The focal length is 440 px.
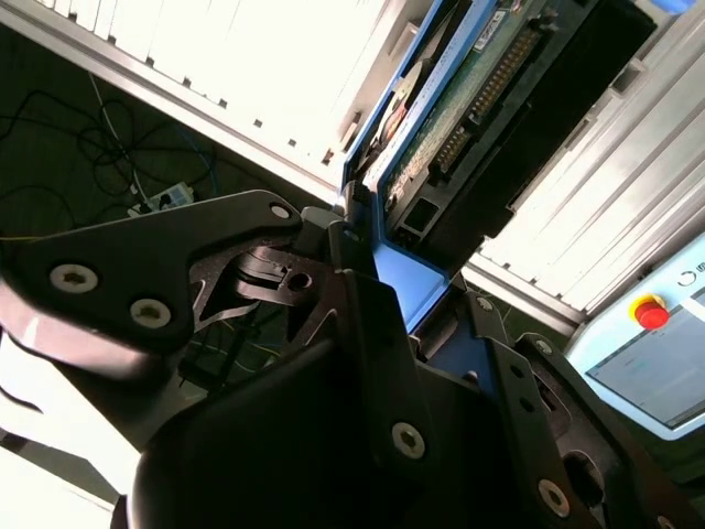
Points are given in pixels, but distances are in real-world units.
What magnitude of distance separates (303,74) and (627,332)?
0.456 metres

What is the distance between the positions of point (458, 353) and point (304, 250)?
48mm

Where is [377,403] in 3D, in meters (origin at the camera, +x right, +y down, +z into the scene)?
(0.004, 0.023, 0.070)

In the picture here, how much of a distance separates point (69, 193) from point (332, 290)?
5.245 feet

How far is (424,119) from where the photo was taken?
0.149 metres

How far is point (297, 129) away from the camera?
1.465 ft

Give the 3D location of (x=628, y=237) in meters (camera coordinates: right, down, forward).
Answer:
(0.305, -0.027, 0.475)

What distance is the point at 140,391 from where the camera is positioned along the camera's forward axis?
0.069m

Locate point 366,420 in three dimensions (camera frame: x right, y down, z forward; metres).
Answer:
(0.002, 0.024, 0.067)

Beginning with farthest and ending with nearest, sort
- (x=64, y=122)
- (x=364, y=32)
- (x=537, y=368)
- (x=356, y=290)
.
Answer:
(x=64, y=122) > (x=364, y=32) > (x=537, y=368) > (x=356, y=290)

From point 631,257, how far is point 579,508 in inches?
19.70

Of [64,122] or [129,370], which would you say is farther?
[64,122]

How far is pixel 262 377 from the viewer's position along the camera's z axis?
2.89 inches

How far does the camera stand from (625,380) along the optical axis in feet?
1.753

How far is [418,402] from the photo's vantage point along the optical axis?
7.5 centimetres

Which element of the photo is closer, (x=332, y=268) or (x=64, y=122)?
(x=332, y=268)

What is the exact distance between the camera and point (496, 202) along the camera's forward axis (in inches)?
4.87

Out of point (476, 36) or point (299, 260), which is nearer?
point (299, 260)

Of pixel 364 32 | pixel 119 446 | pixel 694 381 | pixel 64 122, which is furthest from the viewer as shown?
pixel 64 122

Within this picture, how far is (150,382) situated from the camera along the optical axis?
0.069m

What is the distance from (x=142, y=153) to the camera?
4.354 feet

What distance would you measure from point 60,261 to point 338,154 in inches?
15.90

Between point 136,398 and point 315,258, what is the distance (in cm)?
5.8
